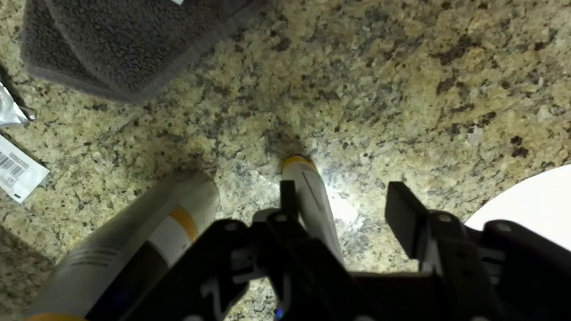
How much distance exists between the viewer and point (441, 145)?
275 millimetres

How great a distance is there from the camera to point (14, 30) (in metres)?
0.25

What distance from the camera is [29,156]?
0.27 m

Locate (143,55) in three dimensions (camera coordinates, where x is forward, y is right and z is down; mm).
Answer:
(205, -89, -67)

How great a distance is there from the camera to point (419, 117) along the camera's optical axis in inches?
10.64

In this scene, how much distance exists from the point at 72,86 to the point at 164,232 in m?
0.14

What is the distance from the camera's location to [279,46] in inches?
10.10

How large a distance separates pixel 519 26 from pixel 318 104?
0.17 meters

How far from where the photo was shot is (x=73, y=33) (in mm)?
187

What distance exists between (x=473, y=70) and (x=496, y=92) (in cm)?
2.7

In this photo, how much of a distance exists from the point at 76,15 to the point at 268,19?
0.13 metres

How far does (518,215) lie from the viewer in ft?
0.95

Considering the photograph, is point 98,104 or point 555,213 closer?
point 98,104

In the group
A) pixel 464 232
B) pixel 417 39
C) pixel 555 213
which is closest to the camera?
pixel 464 232

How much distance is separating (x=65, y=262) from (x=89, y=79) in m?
0.15

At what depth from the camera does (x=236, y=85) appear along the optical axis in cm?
26.2

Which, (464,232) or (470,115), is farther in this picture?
(470,115)

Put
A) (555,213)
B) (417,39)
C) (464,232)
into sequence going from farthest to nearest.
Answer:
(555,213) > (417,39) > (464,232)

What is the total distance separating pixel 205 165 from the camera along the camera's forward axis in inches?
10.85

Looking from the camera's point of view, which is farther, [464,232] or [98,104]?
[98,104]

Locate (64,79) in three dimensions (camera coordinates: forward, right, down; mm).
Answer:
(229, -154, -58)

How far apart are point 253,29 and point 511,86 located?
21.3 cm

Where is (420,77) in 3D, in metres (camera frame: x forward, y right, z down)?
(0.263, 0.109, -0.068)
